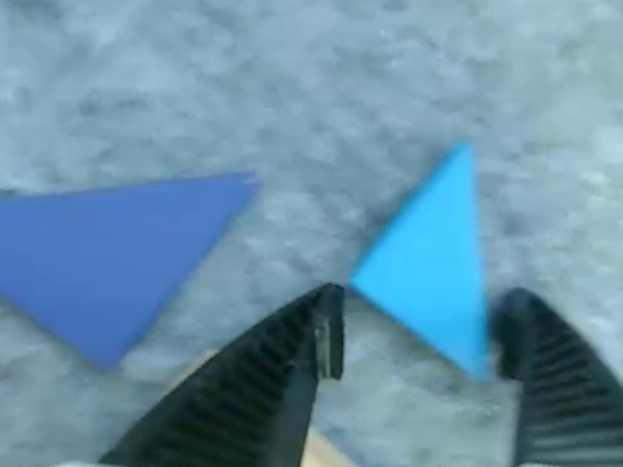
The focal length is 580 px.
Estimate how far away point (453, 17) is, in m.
0.11
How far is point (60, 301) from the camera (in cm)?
10.7
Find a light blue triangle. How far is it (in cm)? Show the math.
Location: (418, 272)
Endpoints: (356, 271), (480, 260)
Size in pixels = √((480 − 356)² + (271 − 260)²) = 124 px
True size ≈ 2.3 cm
Distance = focal length × true size ÷ size in pixels = 580 × 2.3 ÷ 124 = 10.8 cm
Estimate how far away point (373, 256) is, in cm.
10.8
